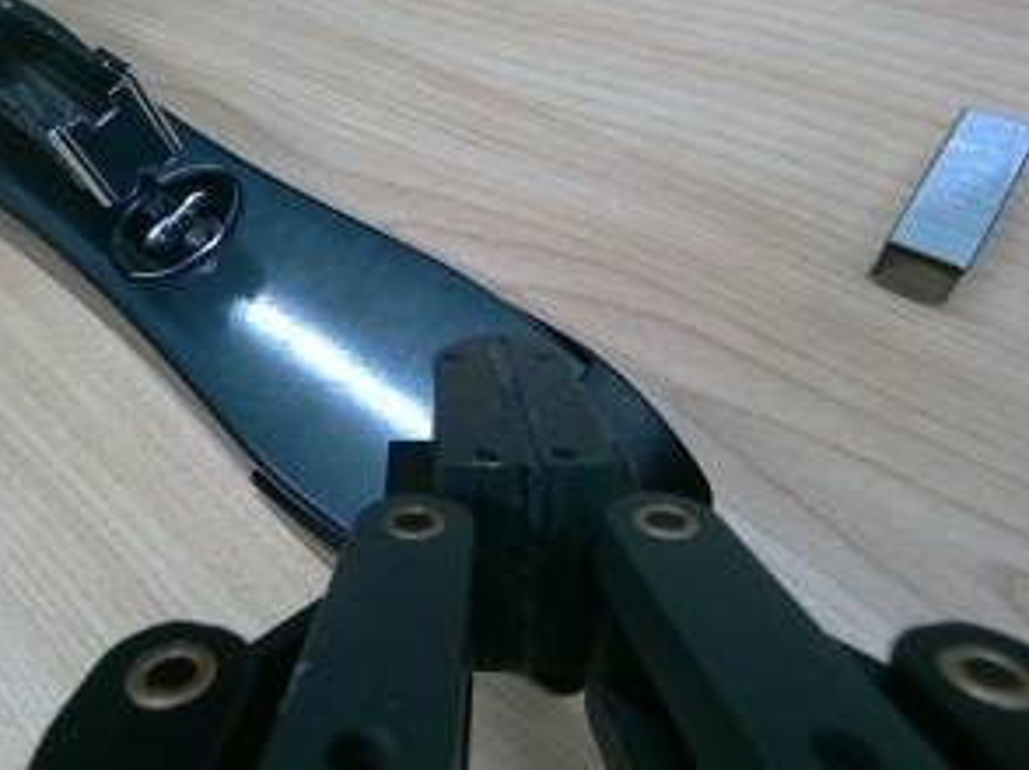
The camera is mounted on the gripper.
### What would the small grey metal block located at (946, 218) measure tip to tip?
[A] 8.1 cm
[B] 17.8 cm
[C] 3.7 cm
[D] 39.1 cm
[C] 3.7 cm

